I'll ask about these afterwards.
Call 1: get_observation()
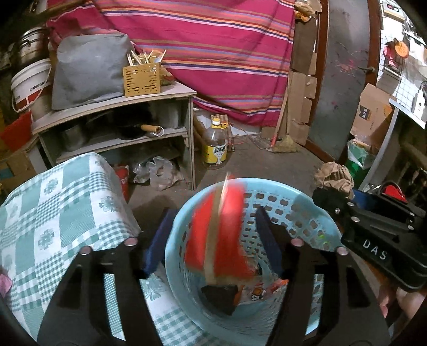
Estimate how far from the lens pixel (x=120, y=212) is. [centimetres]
23.1
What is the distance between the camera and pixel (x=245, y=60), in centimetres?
94.5
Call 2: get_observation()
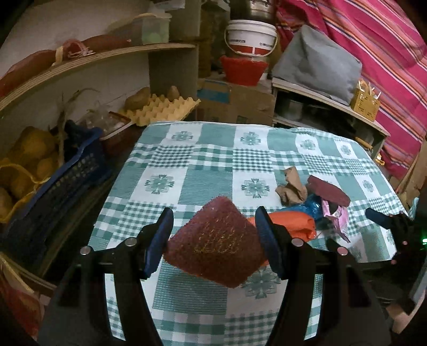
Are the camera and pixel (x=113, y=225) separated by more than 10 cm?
Yep
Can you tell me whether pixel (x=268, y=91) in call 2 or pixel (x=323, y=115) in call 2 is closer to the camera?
pixel (x=268, y=91) in call 2
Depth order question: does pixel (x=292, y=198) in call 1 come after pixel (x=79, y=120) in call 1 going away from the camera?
Nope
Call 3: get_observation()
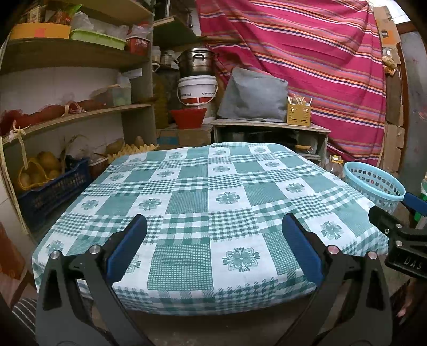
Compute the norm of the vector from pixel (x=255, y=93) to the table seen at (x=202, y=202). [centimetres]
88.2
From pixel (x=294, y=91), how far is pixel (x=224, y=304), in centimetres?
135.8
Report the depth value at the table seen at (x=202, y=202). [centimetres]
31.7
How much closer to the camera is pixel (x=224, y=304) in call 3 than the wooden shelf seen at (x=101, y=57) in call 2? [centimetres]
6.7
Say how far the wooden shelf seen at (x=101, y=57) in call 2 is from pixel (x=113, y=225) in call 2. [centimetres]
31.8
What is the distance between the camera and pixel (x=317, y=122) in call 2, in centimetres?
84.4
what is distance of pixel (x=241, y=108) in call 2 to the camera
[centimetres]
68.0
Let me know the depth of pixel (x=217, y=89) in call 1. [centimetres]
100.7
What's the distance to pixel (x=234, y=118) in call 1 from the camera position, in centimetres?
124.9
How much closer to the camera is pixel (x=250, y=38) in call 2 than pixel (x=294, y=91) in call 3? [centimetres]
41.5
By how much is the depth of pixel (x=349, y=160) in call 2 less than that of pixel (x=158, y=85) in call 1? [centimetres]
22.2
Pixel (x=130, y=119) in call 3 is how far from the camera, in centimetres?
94.1
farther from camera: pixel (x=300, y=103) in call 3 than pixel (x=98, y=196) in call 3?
Yep
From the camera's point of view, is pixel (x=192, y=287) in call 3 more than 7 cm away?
Yep
